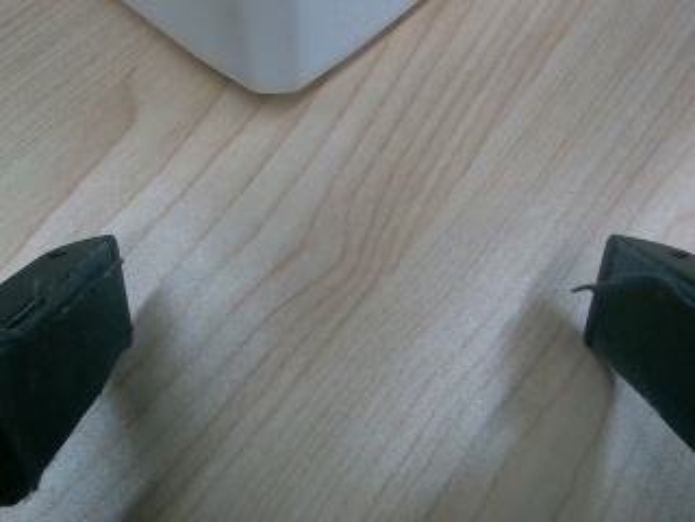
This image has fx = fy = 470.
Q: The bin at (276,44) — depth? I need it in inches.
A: I'd say 4.2 in.
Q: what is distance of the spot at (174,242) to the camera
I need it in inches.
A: 4.3 in from the camera.
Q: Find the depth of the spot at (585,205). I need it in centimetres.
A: 11.7 cm from the camera.
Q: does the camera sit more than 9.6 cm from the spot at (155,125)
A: yes
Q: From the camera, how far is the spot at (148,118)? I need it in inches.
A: It's roughly 4.8 in from the lens.
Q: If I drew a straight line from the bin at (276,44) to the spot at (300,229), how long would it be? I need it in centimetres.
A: About 4.3 cm apart.
